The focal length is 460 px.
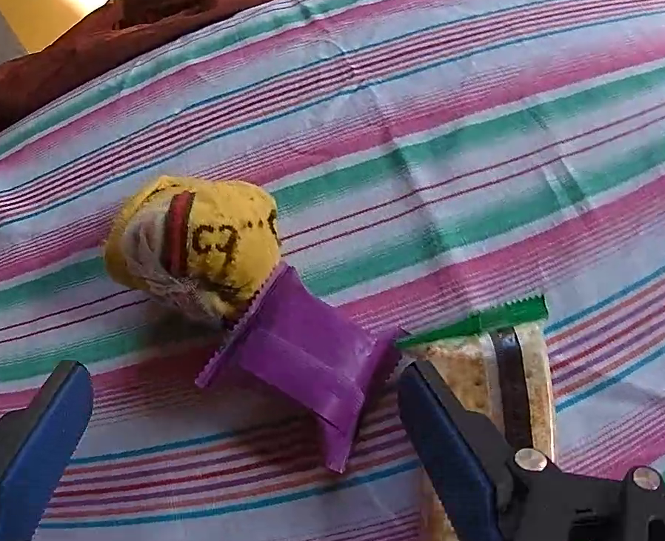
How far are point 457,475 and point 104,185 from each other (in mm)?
232

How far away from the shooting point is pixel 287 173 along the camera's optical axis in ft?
0.709

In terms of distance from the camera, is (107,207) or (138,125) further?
(138,125)

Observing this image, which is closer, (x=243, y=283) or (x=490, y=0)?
(x=243, y=283)

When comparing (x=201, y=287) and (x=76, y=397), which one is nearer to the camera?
(x=76, y=397)

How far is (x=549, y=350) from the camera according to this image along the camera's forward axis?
167 mm

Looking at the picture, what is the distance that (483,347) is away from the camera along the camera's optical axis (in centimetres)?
15.3

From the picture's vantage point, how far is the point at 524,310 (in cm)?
16.4

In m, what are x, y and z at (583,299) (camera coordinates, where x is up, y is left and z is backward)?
(-0.013, -0.107, -0.171)

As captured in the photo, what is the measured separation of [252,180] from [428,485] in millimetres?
158

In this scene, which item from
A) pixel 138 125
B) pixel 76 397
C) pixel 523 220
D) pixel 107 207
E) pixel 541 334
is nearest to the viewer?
pixel 76 397

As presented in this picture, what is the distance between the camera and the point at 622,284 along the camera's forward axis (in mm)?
170

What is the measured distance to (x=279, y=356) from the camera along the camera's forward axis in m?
0.147

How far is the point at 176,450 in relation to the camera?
16.9cm

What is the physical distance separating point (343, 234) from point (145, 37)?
224mm

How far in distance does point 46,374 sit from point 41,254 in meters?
0.074

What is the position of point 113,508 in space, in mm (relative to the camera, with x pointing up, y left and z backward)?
(-105, 88, -160)

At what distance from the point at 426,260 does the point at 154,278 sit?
110 mm

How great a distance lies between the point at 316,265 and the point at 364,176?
0.162 feet

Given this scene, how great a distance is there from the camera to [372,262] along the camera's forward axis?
0.193m

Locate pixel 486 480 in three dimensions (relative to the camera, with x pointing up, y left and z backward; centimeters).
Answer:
(-3.9, -3.1, -7.6)

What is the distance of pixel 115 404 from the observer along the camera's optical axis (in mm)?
180

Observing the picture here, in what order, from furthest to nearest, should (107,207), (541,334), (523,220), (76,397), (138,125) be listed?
(138,125)
(107,207)
(523,220)
(541,334)
(76,397)
